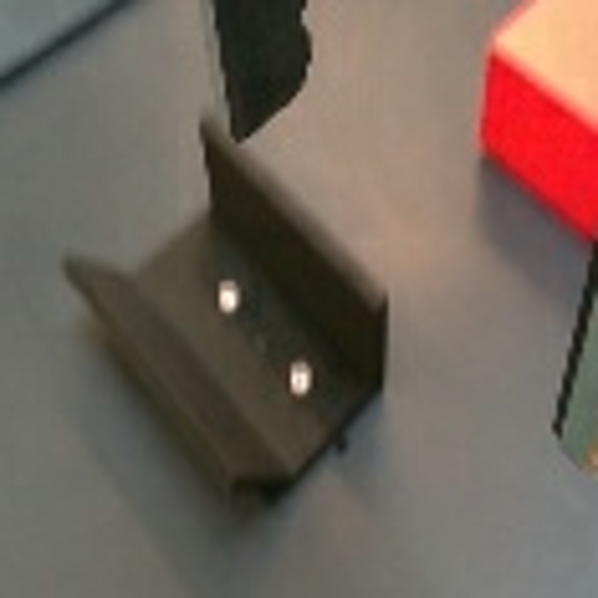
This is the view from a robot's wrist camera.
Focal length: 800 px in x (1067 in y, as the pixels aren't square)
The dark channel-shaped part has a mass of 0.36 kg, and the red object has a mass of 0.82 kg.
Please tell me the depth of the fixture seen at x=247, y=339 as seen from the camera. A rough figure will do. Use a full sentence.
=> The estimated depth of the fixture seen at x=247, y=339 from the camera is 38 cm.
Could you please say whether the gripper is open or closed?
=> The gripper appears to be open.
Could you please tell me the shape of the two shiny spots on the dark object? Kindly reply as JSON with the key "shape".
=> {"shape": "oval"}
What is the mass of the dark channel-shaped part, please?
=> 0.36 kg
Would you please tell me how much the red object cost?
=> Can't tell from the photo.
